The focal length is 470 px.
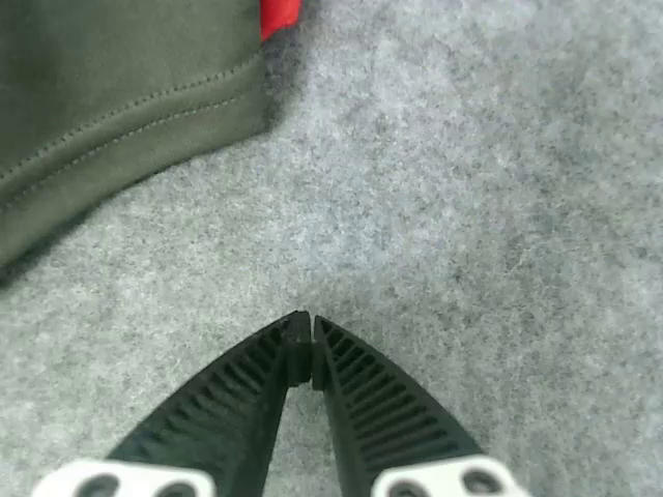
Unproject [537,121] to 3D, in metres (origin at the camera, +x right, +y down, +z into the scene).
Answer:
(0.059, -0.039, 0.142)

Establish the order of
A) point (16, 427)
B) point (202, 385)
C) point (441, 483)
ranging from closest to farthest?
point (441, 483) < point (202, 385) < point (16, 427)

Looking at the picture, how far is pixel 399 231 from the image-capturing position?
0.451 feet

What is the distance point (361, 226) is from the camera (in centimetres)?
13.7

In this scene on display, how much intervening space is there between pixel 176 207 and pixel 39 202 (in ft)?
0.11

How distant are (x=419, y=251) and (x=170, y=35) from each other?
0.09 m

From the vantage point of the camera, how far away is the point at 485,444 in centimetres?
12.8

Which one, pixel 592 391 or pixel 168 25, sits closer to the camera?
pixel 168 25

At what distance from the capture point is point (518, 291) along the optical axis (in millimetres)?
137

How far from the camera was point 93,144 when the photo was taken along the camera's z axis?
12.0 centimetres

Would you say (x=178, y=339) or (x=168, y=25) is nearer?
(x=168, y=25)

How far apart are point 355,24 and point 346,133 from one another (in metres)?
0.03

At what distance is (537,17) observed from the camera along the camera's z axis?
14.4cm

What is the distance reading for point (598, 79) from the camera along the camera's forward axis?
144 millimetres

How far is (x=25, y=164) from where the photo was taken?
0.11 meters

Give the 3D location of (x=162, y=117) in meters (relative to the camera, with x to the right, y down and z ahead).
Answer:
(-0.047, -0.034, 0.122)

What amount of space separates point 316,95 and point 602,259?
0.10 m

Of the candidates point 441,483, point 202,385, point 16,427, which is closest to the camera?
point 441,483

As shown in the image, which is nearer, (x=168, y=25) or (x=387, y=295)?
(x=168, y=25)

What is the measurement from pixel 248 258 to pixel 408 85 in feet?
0.23

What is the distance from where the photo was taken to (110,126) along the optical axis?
11.9cm

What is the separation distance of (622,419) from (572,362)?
0.068 feet

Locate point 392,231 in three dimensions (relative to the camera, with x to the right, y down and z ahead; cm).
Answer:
(1.5, -0.5, 13.7)
